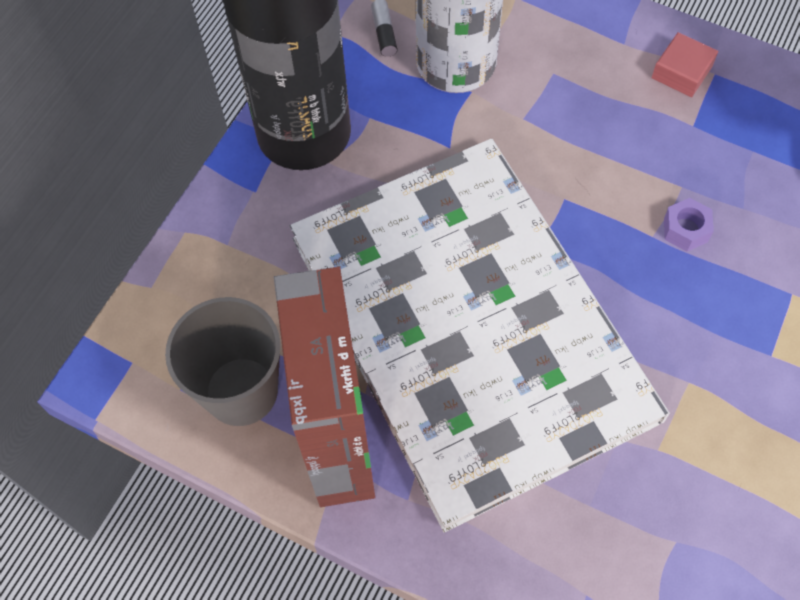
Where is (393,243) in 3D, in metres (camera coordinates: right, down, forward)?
(-0.005, -0.041, 0.755)

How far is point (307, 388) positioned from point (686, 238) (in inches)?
13.63

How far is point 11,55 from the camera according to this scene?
982 millimetres

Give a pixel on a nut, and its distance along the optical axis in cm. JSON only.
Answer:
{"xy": [692, 214], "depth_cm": 77.5}

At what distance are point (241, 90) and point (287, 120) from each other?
132.0 cm

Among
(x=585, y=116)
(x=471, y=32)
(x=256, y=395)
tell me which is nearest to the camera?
(x=256, y=395)

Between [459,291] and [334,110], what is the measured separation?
0.537ft

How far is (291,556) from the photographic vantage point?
162.0 cm

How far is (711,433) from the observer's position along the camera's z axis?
2.324 ft

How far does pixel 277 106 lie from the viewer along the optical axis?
73.5 centimetres

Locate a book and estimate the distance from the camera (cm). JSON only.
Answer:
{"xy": [477, 333], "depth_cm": 72.2}

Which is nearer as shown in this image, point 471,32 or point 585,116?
point 471,32

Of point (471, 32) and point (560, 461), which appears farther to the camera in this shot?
point (471, 32)

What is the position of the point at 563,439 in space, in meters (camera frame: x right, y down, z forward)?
(0.109, 0.093, 0.687)

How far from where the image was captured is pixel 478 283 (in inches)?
29.11

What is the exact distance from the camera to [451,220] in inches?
30.03

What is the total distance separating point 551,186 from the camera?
797 millimetres

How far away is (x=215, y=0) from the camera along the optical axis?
2120mm

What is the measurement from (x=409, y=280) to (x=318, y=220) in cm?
8.4
